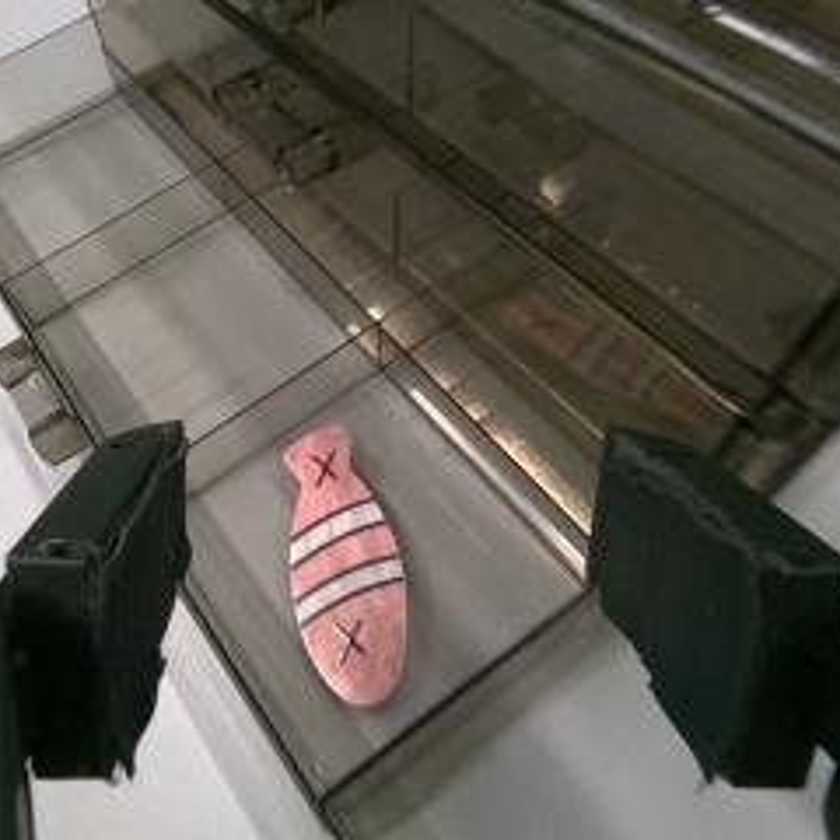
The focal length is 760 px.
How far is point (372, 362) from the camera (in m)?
0.19
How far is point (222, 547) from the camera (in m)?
0.17
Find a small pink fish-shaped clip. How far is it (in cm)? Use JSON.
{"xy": [348, 586], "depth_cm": 15.5}
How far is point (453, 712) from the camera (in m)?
0.14
